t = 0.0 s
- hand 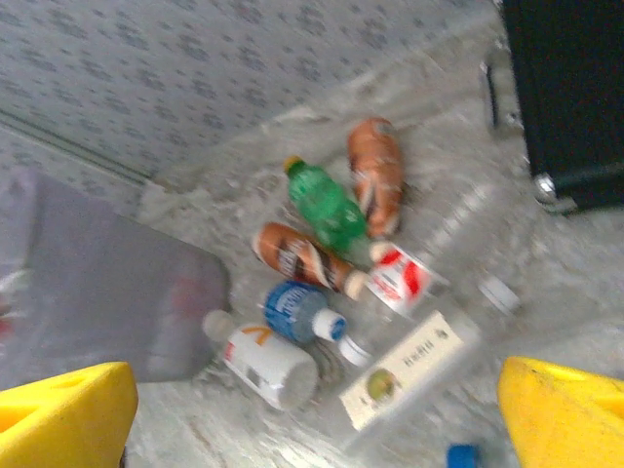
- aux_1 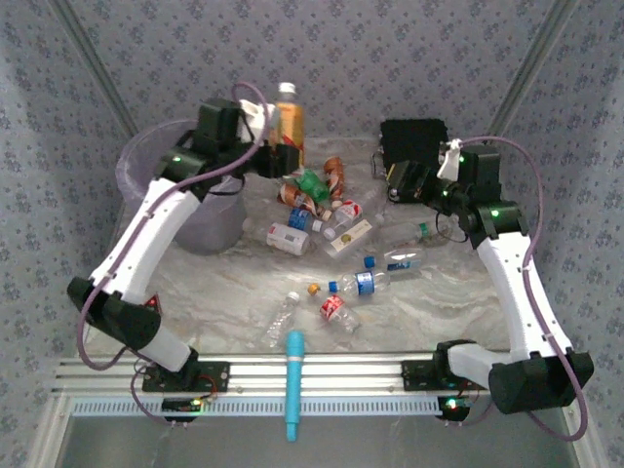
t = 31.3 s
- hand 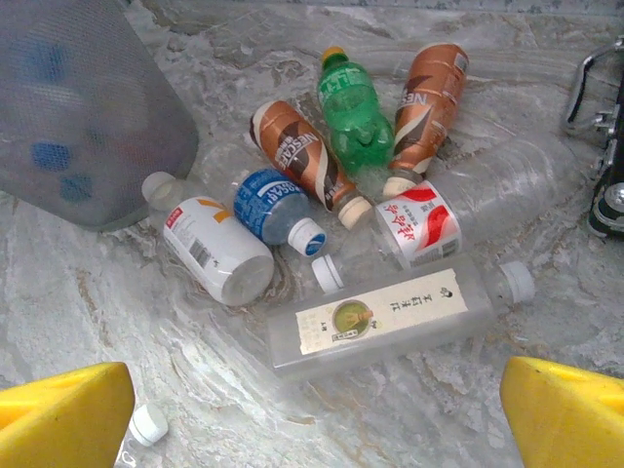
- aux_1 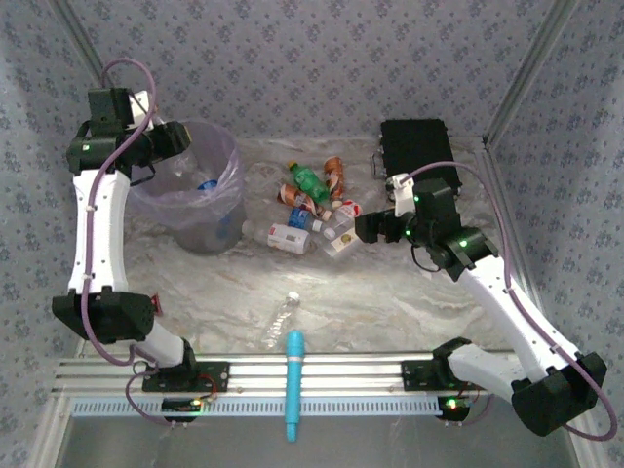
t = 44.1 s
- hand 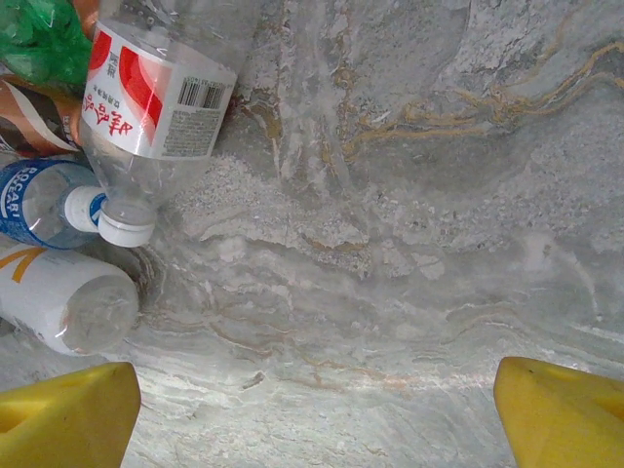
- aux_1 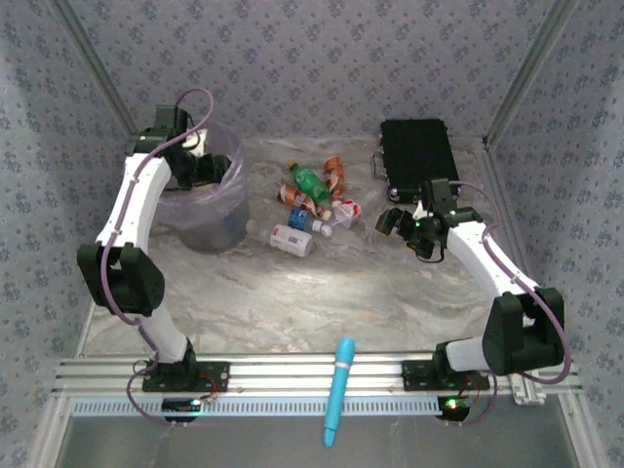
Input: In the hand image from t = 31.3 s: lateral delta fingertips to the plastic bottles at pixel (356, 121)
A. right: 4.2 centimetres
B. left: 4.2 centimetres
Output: A.
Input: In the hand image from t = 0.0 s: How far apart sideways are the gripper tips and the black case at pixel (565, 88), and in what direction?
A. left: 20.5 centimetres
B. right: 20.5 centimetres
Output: B.
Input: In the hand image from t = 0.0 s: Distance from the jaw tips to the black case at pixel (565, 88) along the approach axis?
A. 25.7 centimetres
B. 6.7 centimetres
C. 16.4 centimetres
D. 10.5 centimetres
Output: A.
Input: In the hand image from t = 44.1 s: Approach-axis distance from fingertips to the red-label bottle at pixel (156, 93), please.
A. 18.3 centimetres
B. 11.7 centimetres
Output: B.
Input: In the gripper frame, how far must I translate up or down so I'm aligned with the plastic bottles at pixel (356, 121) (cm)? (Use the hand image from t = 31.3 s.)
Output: Up: 1.4 centimetres.
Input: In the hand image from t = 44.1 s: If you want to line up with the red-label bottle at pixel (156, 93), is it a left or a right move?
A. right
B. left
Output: B.
